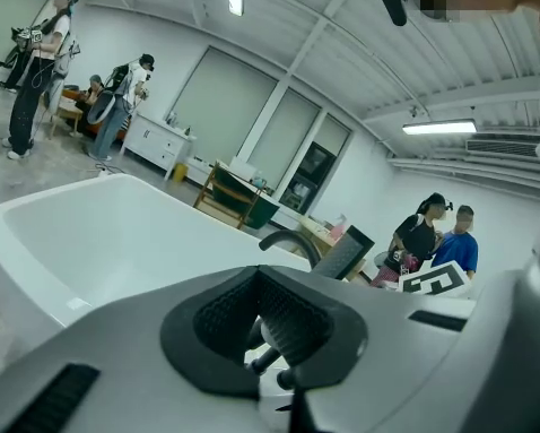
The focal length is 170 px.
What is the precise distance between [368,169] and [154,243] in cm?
402.1

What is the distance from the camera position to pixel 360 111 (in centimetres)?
273.5

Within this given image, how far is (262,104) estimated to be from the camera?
2718mm

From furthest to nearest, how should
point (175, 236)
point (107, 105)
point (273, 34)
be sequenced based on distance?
point (273, 34) > point (107, 105) > point (175, 236)

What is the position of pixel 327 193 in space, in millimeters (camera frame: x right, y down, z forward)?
(1179, -443, 3435)

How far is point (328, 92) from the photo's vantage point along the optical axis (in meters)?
2.56

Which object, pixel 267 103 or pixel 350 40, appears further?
pixel 267 103

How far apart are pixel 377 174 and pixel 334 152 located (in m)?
1.21

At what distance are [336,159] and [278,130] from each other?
1.37 m

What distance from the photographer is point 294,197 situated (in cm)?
349.2

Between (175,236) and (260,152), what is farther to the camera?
(260,152)

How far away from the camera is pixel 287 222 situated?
3.57 meters

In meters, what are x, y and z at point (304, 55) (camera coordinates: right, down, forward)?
(0.616, -2.472, 1.953)

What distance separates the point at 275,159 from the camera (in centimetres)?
312.3

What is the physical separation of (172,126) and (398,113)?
145.95 inches

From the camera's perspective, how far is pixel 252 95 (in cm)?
262.6

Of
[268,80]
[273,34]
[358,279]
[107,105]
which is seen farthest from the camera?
[358,279]

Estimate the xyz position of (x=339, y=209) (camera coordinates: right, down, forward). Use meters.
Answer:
(1.501, -0.119, 3.605)

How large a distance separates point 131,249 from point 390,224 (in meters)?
4.19

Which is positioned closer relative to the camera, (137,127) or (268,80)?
(137,127)

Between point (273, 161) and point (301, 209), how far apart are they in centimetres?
118.9

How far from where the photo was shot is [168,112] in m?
2.37

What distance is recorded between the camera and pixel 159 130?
6.702ft
